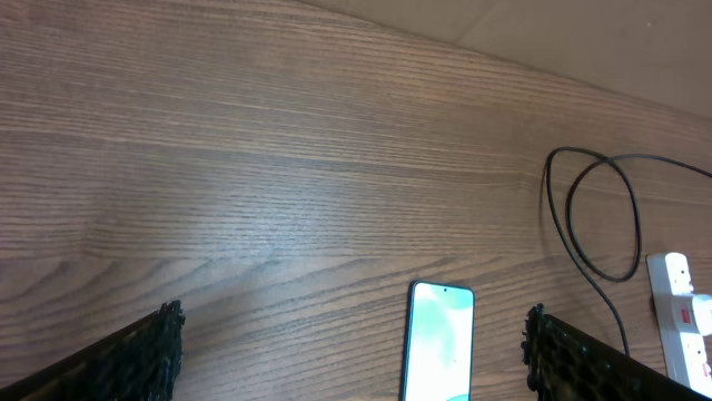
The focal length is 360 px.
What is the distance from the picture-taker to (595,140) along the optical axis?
1.721 feet

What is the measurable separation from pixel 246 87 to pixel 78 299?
209mm

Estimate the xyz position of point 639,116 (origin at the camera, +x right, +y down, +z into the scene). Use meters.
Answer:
(0.462, -0.140, 0.586)

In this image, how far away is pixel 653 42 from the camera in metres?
0.454

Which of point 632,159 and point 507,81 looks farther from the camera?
point 632,159

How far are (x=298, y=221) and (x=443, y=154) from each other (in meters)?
0.183

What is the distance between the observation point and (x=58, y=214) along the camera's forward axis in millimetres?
252

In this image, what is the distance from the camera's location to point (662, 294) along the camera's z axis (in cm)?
49.9

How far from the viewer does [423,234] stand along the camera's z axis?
373mm

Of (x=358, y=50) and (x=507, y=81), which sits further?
(x=507, y=81)

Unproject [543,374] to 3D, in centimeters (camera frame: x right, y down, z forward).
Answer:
(4.5, 4.2, 8.7)

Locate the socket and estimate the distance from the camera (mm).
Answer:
(679,318), 474 mm

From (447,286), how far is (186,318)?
23.9cm

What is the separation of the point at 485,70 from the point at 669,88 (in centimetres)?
35.3

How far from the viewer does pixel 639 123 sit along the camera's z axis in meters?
0.582

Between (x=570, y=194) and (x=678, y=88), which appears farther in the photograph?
(x=678, y=88)

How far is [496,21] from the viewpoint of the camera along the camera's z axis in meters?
0.406

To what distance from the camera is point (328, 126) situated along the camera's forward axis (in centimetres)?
35.2
